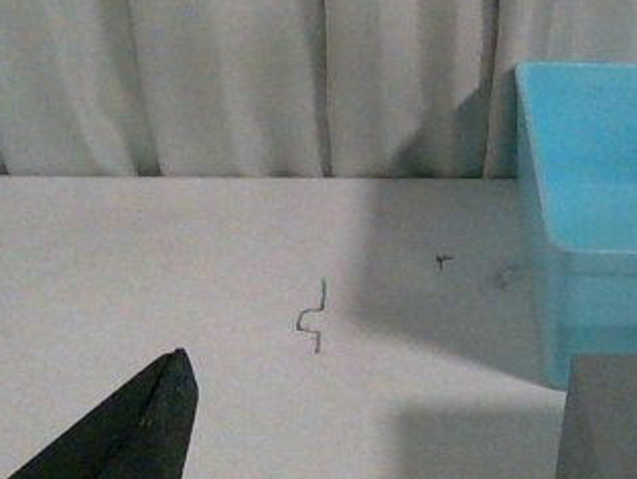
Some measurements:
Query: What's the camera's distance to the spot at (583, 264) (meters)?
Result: 0.378
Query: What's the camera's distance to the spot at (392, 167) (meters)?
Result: 0.639
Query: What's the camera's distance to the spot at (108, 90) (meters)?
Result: 0.627
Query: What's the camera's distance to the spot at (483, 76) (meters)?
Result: 0.578
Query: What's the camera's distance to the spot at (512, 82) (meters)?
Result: 0.571
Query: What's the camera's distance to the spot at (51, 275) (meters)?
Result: 0.569
